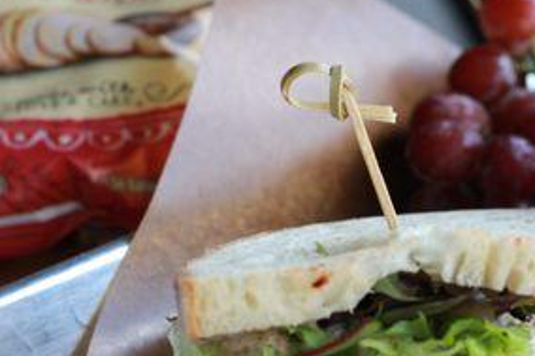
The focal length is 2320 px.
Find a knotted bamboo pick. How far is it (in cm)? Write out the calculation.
Pixel: (343, 112)
Edges: (308, 63), (398, 226)
Size in the image = sqrt((398 - 308)^2 + (226 - 63)^2) = 186 px
True size ≈ 4.3 cm
Depth = focal length * true size / size in the image = 2320 * 4.3 / 186 = 53.6 cm
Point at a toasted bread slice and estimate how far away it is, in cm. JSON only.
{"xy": [415, 247], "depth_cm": 53.7}
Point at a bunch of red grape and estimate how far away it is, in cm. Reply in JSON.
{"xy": [530, 104], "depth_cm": 67.5}
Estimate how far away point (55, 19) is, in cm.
71.7
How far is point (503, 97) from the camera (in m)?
0.687
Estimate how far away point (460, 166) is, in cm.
66.1
